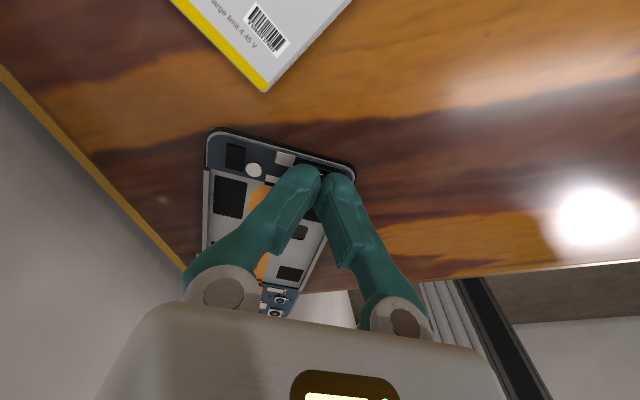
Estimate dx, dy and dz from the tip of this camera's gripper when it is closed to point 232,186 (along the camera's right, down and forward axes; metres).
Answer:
(-0.044, 0.000, 0.005)

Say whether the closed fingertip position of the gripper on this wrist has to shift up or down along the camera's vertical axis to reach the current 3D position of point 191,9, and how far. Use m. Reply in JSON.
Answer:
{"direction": "up", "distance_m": 0.055}

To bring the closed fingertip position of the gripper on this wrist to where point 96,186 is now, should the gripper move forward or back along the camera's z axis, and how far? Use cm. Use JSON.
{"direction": "forward", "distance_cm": 2.0}

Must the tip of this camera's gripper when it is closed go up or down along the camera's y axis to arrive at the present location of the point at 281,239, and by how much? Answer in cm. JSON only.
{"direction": "down", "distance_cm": 2.1}

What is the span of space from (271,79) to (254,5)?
0.073 feet

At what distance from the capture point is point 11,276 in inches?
4.06

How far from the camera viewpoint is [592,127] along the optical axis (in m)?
0.108

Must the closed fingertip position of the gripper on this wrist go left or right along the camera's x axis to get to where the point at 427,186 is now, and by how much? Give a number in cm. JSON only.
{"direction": "right", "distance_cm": 5.7}

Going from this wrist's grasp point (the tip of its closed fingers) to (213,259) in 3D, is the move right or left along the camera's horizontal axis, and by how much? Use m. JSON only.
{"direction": "left", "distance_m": 0.028}

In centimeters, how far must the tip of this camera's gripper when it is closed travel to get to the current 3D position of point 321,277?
8.9

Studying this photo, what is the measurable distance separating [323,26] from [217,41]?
0.037 m

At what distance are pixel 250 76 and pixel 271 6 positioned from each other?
23mm

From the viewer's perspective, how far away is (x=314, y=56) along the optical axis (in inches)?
3.64

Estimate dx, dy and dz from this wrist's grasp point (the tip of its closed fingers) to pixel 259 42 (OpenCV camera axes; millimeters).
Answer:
(-20, -47, -37)

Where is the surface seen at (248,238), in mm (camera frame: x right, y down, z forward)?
(-22, 12, 78)

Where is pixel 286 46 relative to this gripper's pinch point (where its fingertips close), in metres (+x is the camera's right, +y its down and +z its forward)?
(-0.010, -0.046, -0.036)

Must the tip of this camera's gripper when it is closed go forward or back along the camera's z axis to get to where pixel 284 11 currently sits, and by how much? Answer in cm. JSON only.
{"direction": "back", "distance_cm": 4.2}

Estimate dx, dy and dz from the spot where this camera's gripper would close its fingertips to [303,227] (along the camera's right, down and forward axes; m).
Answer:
(-0.008, 0.023, 0.026)

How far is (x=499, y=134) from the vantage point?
4.37 inches

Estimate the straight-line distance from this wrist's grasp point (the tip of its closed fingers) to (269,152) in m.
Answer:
0.028
